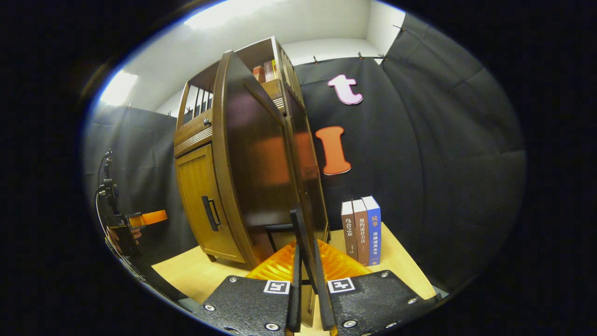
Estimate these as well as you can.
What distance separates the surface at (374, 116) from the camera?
About 0.808 meters
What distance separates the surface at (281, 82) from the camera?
About 0.389 meters
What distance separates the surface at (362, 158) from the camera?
About 0.837 meters
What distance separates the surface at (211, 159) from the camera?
About 0.457 meters
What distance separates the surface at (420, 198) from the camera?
About 0.732 meters
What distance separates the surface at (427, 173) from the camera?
About 0.679 meters
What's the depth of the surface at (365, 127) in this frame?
About 0.826 meters
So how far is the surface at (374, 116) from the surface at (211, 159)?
About 0.930 meters
